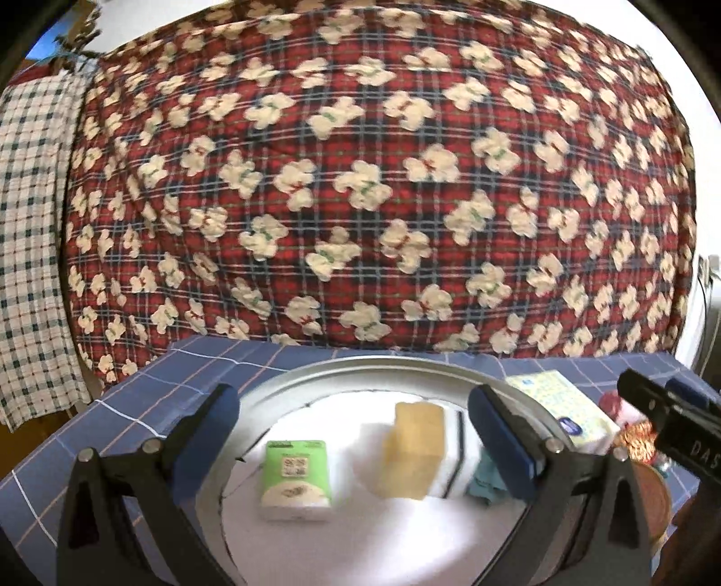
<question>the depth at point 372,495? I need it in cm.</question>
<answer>The depth is 17.7 centimeters.</answer>
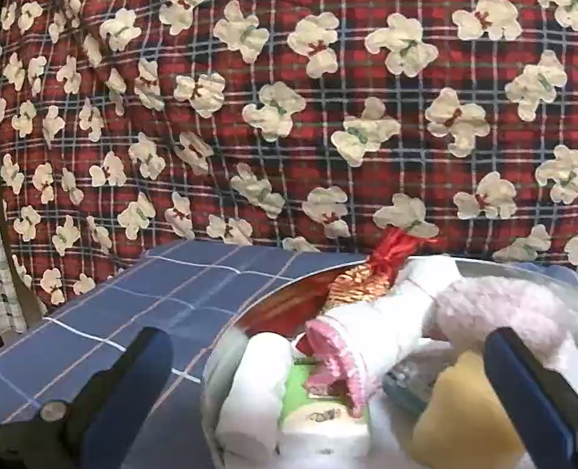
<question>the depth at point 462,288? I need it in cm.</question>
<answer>The depth is 17.3 centimeters.</answer>
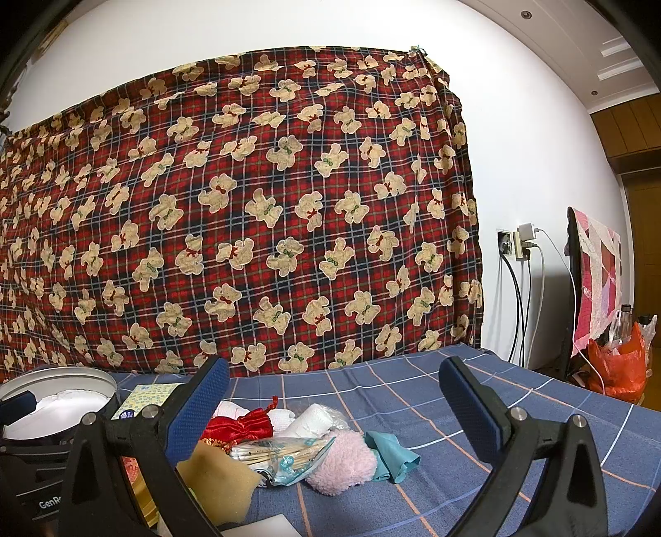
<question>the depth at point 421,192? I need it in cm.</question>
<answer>The depth is 55.6 centimeters.</answer>
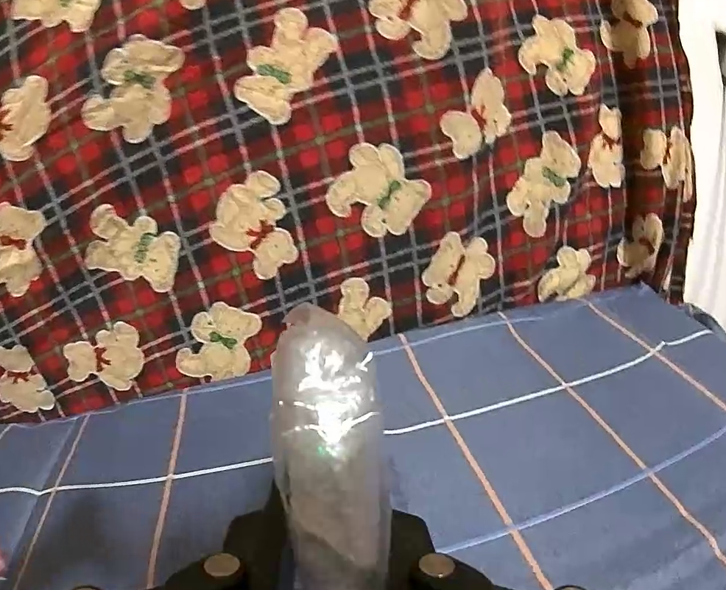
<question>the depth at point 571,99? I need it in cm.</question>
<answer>The depth is 33.4 centimeters.</answer>
